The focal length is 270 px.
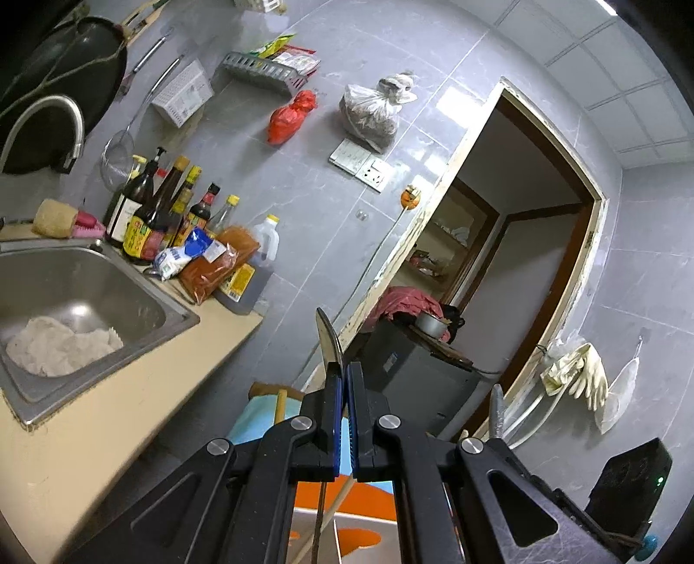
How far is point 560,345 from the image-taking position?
2.387ft

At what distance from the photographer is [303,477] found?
63 millimetres

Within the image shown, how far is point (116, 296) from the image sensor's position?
0.422 m

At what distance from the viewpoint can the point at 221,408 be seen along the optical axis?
758mm

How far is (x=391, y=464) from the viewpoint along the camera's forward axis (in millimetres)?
63

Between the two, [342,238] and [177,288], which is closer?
[177,288]

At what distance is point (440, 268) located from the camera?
6.933 ft

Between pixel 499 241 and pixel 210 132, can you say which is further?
pixel 499 241

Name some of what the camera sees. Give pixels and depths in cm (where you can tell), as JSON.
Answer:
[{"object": "beige counter", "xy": [108, 411]}, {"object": "steel sink", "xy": [87, 282]}, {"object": "metal utensil handle", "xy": [328, 339]}, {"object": "doorway", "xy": [520, 260], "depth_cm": 147.9}]

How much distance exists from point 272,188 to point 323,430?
71.3cm

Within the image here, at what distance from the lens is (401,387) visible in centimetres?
118.7

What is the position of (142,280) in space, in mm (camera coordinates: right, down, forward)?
(-422, -47, 449)

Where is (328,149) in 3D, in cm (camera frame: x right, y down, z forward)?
(-4.0, -42.7, 65.5)

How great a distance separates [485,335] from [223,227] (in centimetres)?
152.2

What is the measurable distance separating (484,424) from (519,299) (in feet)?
2.669

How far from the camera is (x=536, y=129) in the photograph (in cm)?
72.0

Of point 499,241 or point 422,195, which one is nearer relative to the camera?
point 422,195

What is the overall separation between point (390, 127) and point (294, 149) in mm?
269
